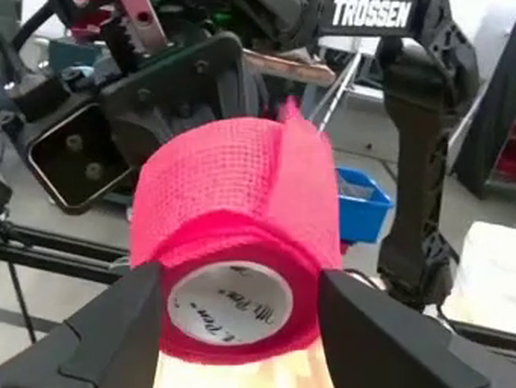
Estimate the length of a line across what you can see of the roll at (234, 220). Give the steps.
Real size ≈ 6.1 cm
Opposite edges: (210, 123), (268, 357)
Size in the image = √((268 - 210)² + (357 - 123)²) = 241 px
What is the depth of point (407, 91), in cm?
48.4
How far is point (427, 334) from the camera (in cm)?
7.4
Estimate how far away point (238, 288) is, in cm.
11.2
